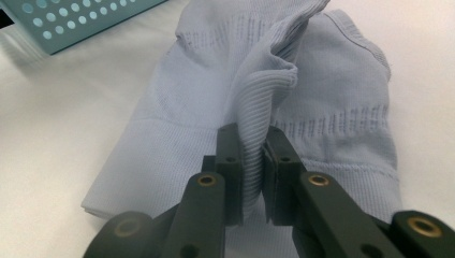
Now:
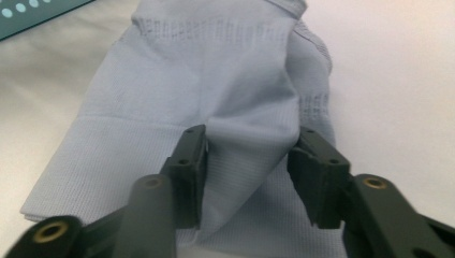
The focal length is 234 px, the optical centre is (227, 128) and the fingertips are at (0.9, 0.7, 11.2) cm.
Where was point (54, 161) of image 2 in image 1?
[110, 161]
